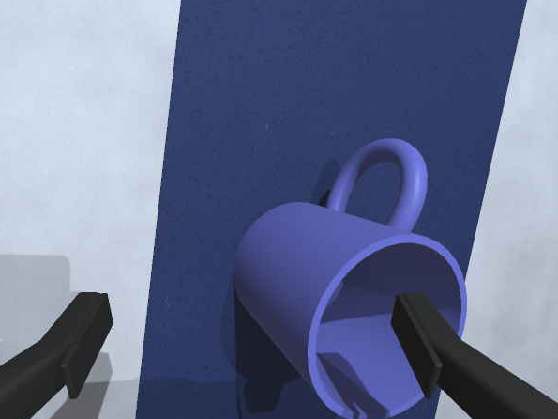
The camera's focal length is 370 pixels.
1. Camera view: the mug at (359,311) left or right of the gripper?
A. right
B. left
A
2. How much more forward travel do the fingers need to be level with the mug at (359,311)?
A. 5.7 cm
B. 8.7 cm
A
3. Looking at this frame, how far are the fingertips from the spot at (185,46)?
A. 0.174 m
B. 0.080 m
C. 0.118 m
C
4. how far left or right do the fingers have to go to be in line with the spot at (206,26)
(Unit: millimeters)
left: 20 mm
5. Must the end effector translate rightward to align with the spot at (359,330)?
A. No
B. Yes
B
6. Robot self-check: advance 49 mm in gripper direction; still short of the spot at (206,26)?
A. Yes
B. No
A
